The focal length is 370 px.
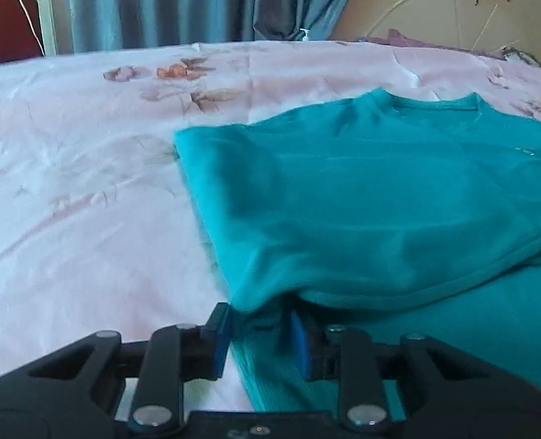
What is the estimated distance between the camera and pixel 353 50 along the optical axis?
498 mm

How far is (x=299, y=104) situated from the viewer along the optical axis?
0.346 meters

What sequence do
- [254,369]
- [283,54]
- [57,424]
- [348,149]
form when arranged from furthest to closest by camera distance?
[283,54]
[348,149]
[254,369]
[57,424]

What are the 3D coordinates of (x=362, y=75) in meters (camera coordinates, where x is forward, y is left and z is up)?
(0.426, -0.118, 0.183)

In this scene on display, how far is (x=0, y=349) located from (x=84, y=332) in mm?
45

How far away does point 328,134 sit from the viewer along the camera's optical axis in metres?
0.300

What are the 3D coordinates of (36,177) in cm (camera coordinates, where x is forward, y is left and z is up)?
(22.6, 17.1, 3.2)

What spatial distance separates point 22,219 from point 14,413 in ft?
0.604

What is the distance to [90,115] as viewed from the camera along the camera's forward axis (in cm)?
28.8

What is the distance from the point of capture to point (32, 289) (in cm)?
15.7

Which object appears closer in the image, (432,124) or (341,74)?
(432,124)

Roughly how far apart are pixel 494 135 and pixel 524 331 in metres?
0.266

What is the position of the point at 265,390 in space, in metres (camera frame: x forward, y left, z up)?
(0.128, 0.002, -0.065)

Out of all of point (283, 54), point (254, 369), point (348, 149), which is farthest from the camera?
point (283, 54)

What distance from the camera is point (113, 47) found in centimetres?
127.5

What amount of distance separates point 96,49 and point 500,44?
7.281 feet

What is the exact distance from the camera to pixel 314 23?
1.452 metres

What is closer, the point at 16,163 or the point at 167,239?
the point at 167,239

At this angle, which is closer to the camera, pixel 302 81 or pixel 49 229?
pixel 49 229

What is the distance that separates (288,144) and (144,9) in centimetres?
135.0

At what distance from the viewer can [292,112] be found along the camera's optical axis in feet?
1.070

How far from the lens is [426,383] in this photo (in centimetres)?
6.9

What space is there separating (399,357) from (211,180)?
6.05 inches
